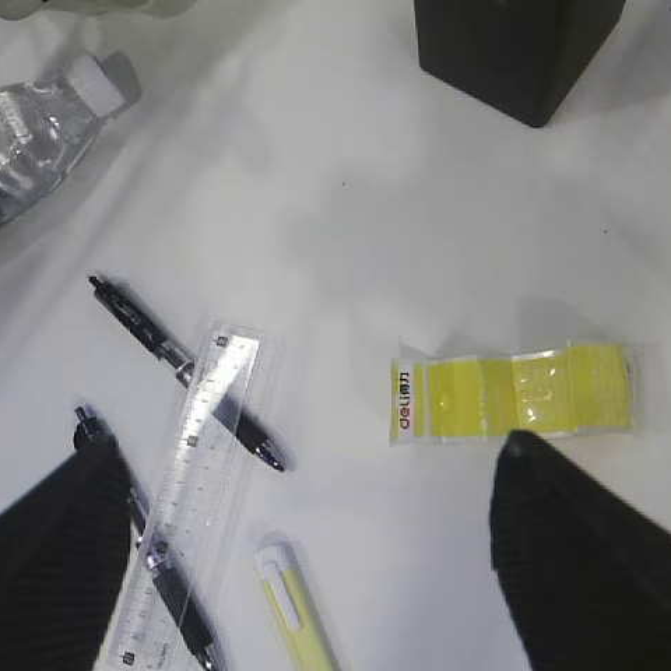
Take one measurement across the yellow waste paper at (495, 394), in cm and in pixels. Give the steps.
True span: about 9.9 cm
Edges: (393, 402), (633, 384)
Span in the image = sqrt((633 - 393)^2 + (402 - 384)^2) = 241 px
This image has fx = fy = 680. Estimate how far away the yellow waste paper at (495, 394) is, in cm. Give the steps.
Distance = focal length * true span / span in the image = 680 * 9.9 / 241 = 27.9 cm
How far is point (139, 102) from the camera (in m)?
0.401
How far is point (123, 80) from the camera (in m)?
0.406
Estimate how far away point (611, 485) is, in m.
0.300
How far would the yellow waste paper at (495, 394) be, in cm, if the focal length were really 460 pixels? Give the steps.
Distance = focal length * true span / span in the image = 460 * 9.9 / 241 = 18.9 cm
